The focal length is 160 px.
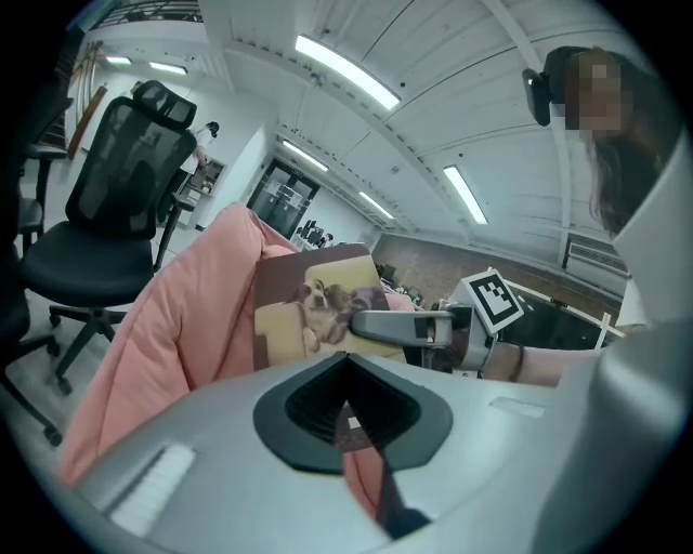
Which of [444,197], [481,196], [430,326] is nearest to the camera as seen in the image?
[430,326]

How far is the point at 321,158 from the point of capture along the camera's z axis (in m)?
3.563

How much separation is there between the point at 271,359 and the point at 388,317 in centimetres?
11.1

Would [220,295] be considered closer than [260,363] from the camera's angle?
No

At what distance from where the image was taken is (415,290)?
13.320 ft

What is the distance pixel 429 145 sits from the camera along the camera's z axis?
1923 millimetres

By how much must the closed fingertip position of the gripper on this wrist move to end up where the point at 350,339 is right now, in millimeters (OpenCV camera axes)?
(-5, 2, 29)

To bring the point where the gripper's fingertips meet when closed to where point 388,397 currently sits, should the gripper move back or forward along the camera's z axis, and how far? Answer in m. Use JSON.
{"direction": "back", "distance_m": 0.041}

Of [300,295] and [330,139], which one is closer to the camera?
[300,295]

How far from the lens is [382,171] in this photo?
3.232 m

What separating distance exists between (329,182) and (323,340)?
5316 millimetres

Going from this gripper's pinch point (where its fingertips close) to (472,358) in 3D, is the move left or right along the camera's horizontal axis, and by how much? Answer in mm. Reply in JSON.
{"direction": "right", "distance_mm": 106}

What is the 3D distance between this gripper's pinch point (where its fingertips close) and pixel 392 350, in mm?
47

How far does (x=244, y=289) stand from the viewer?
309mm

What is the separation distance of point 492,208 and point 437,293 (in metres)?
2.175

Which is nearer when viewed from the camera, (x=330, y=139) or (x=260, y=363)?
(x=260, y=363)

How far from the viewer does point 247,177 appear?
3.333m

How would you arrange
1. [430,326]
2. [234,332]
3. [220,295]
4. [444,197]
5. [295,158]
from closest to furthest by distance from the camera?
[430,326] → [220,295] → [234,332] → [444,197] → [295,158]

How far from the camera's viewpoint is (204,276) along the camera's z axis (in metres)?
0.224

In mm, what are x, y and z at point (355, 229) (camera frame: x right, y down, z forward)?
(278, -1484, 5079)

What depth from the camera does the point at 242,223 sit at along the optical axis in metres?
0.312

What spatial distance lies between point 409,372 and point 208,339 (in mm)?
317

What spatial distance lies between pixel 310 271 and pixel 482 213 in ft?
10.078

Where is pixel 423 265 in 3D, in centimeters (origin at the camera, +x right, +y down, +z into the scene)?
(210.4, -29.6, 422.6)

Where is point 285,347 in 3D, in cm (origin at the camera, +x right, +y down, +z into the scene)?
(-5.4, 6.2, 13.1)

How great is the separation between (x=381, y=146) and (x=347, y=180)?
160.6cm

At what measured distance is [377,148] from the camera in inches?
102.31
